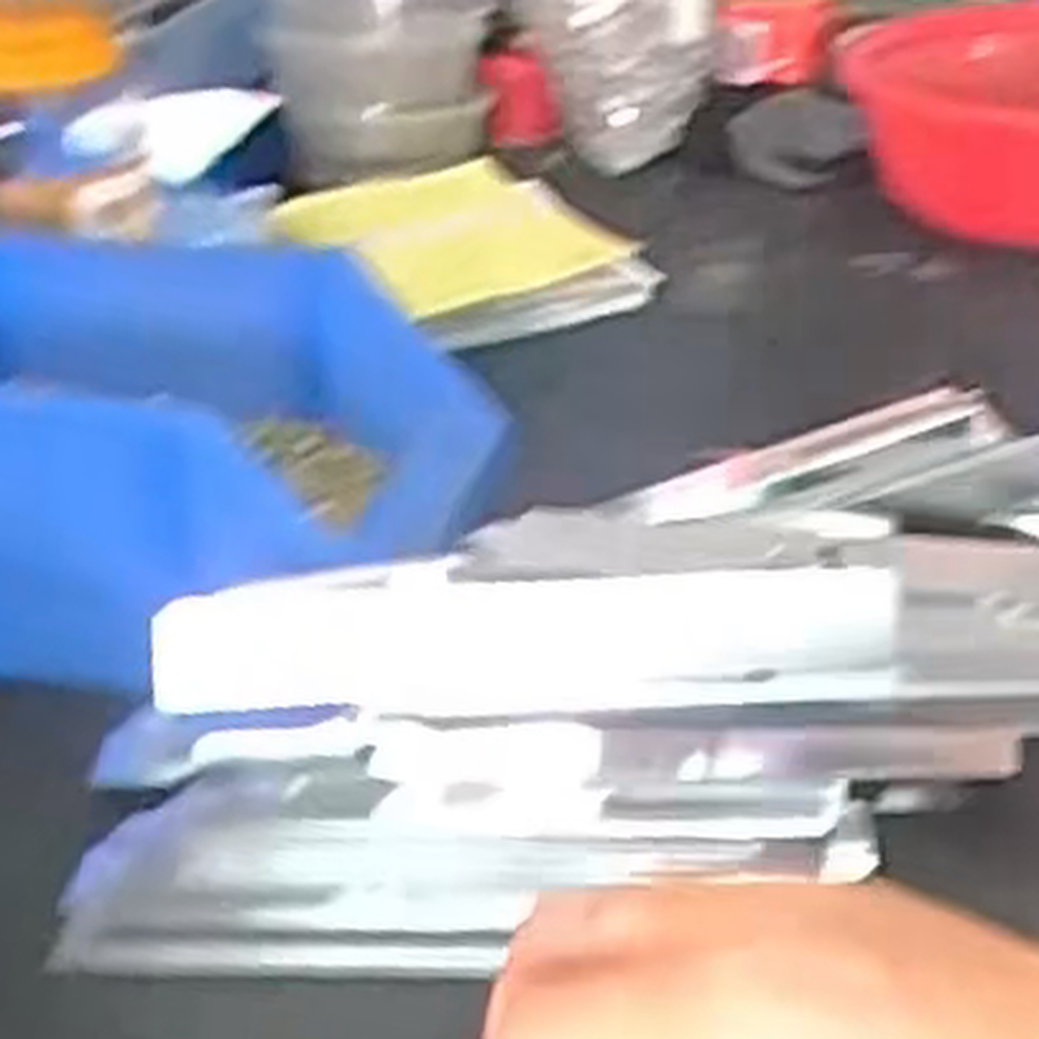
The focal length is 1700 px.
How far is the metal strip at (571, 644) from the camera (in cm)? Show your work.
Edge pixels: (151, 649), (903, 600)
True size ≈ 21.9 cm
Size in the image = √((903 − 151)² + (649 − 600)²) = 754 px
Depth = focal length × true size ÷ size in the image = 1700 × 21.9 ÷ 754 = 49.4 cm
